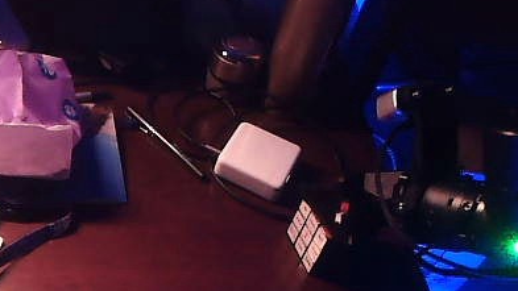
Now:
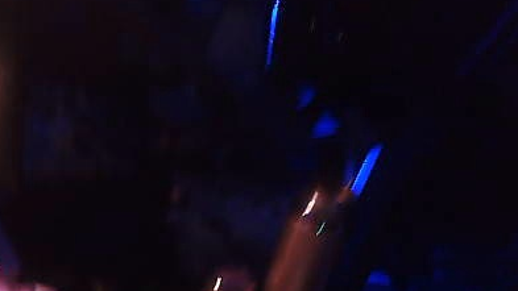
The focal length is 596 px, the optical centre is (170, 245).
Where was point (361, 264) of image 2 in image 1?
[378, 47]
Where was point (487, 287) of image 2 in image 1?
[513, 88]
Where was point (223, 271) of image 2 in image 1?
[231, 39]
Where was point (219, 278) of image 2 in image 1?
[227, 45]
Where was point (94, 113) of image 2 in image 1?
out of view
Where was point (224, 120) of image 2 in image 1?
out of view
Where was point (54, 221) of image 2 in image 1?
[60, 0]
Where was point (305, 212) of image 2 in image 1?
out of view
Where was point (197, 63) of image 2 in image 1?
out of view
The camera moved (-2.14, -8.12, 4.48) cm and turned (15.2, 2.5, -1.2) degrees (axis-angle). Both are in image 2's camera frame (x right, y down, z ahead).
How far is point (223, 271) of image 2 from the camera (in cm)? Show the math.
In image 1: (231, 39)
Lens distortion: small
Without the rotation = (231, 39) rotated by (-15.2, -2.5, 1.2) degrees = (205, 206)
Parallax in y = 206 − 271 = -65 px
Pixels from centre = 206 − 245 = -39 px
Depth = (focal length × move down − pixels from centre × move ahead) / parallax = (596 × (-8.12) − (-39) × 4.48) / (-65) = (-4839.52 − (-174.72)) / (-65) = -4664.8 / (-65) = 71.8 cm
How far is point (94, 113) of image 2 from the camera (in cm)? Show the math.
In image 1: out of view, so can't triangulate
Depth ≈ 98.2 cm
